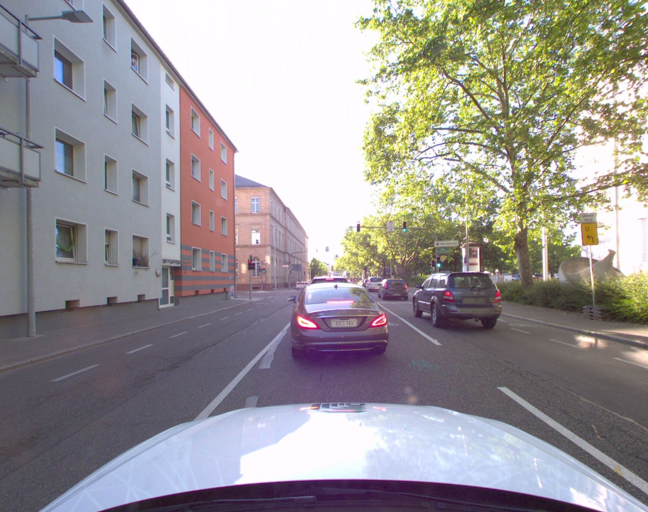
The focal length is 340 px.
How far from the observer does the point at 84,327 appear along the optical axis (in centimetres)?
1103

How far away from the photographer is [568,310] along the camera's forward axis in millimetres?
12525

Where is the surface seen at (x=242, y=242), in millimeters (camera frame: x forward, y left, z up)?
(45214, 10912, 1686)

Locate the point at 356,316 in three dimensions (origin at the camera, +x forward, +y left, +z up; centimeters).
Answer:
(576, -56, -105)

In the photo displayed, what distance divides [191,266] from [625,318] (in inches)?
771

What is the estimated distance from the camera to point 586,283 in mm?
11574

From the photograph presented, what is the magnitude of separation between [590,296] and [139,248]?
1800 centimetres

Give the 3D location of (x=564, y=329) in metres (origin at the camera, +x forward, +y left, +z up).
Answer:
(9.70, -7.17, -2.15)

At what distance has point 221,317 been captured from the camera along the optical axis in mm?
14532

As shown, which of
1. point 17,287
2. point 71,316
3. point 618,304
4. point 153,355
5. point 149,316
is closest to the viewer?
point 153,355

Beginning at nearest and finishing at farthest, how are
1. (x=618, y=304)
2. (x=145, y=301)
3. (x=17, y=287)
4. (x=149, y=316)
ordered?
(x=17, y=287) < (x=618, y=304) < (x=149, y=316) < (x=145, y=301)

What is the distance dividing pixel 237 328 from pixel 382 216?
49065 millimetres

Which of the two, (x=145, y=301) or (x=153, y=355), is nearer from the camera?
(x=153, y=355)

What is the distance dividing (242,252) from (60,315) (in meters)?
34.6

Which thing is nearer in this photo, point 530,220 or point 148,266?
point 148,266

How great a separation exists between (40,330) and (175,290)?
8.55 metres

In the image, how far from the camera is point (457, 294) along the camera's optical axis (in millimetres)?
9306

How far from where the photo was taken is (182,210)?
18.9 m

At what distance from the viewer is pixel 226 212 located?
86.5 ft

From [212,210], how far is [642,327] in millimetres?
22409

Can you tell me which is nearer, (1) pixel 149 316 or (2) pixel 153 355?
(2) pixel 153 355

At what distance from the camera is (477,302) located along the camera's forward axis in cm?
925

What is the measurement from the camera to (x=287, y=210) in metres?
58.8
